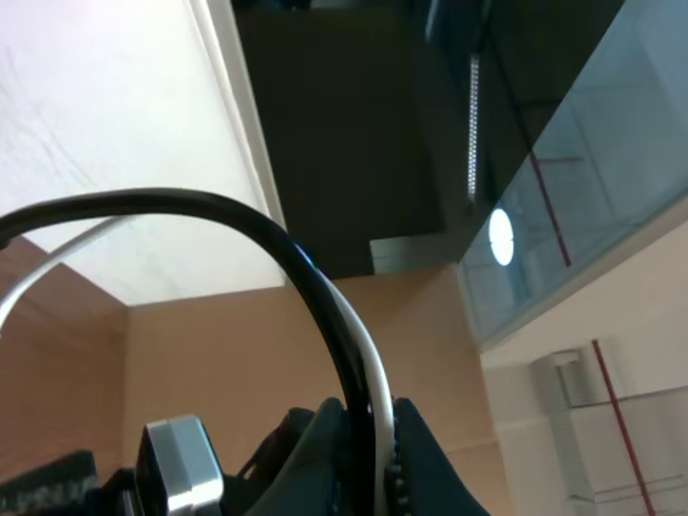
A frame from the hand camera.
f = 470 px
pixel x=453, y=242 depth estimate: 46 in.
pixel x=184, y=141 distance from viewpoint: 23 in.
nearer item, pixel x=594, y=295 vs pixel x=500, y=480: Pixel x=500, y=480.
pixel x=300, y=416 camera depth: 12 in.
